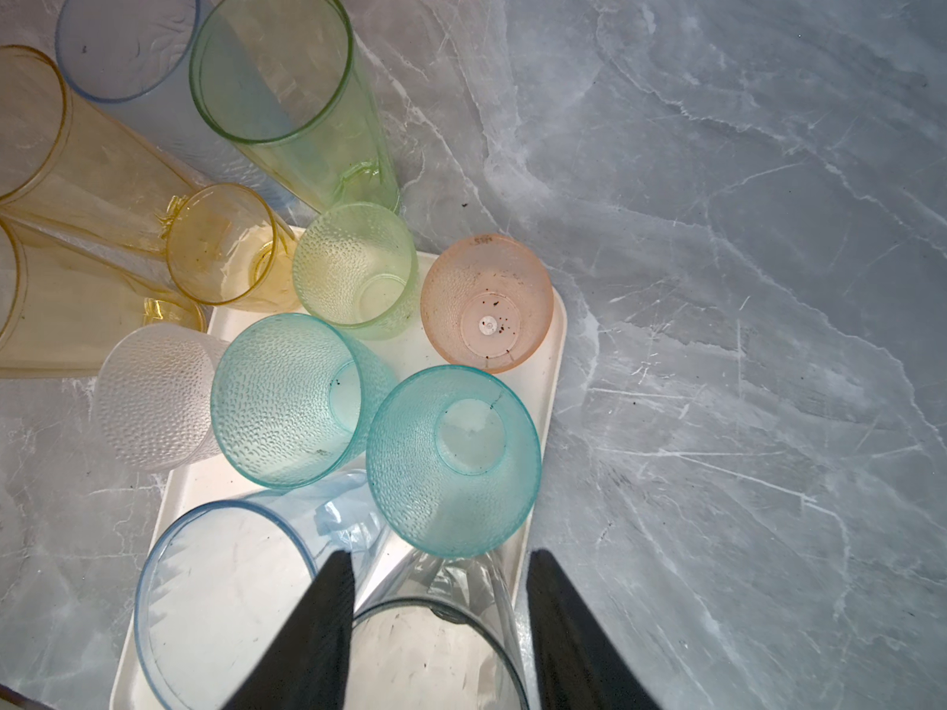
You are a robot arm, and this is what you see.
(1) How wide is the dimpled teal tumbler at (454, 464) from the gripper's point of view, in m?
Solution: ~0.08 m
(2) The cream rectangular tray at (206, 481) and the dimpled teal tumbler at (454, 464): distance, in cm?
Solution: ~24 cm
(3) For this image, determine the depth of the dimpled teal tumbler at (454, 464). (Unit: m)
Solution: ~0.18 m
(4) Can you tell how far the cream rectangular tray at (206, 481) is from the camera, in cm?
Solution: ~31 cm
